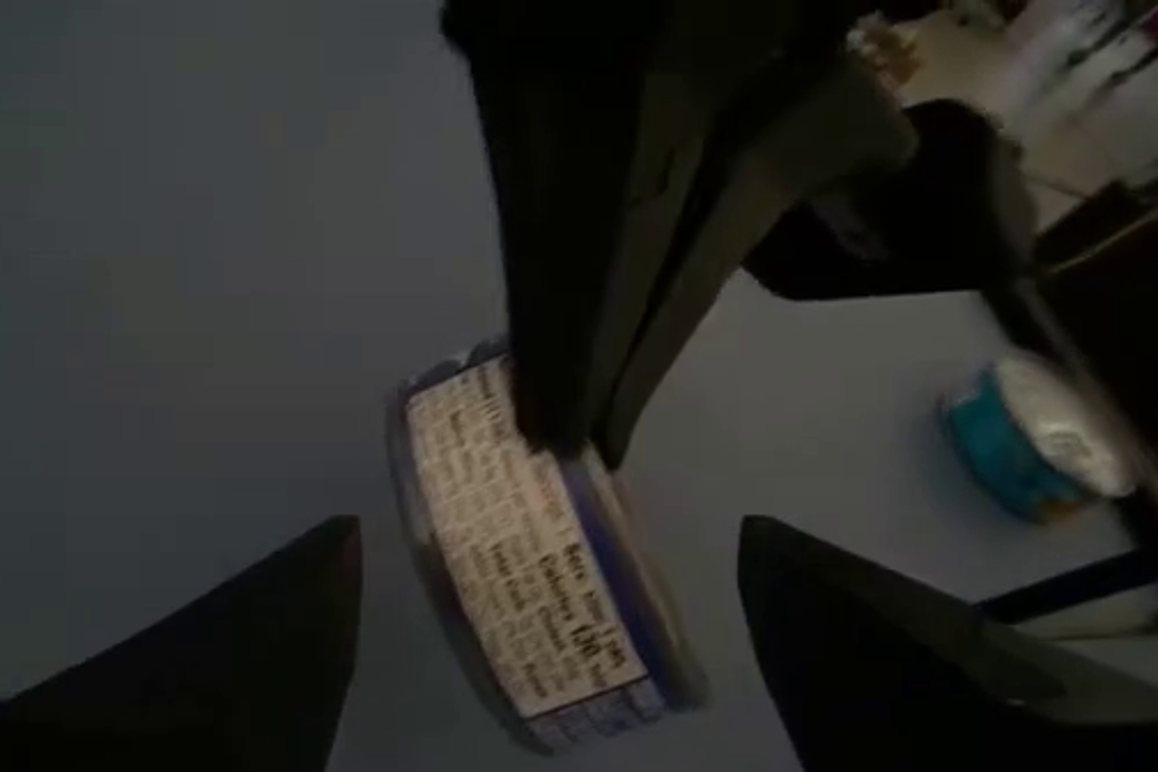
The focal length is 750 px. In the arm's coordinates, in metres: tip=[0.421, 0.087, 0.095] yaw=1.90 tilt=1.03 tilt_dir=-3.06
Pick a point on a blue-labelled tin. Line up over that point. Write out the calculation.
Blue-labelled tin: pixel (1039, 449)
Spot straight below the gripper: (528, 564)
Gap right in the picture ≈ 0.302 m
Gap up in the picture ≈ 0.140 m
Picture right, in the arm's axes = (cos(yaw), sin(yaw)) = (cos(1.90), sin(1.90)) = (-0.323, 0.946)
Picture up, in the arm's axes = (-sin(yaw), cos(yaw)) = (-0.946, -0.323)
Move = gap right · picture right + gap up · picture up = 0.302 · (-0.323, 0.946) + 0.140 · (-0.946, -0.323) = (-0.230, 0.240) m
New position = tip + move = (0.421, 0.087) + (-0.230, 0.240) = (0.191, 0.327) m
Length of the move = √((-0.230)² + 0.240²) = 0.332 m
Already lined up (within 0.02 m)? 0.332 ≥ 0.02, so no
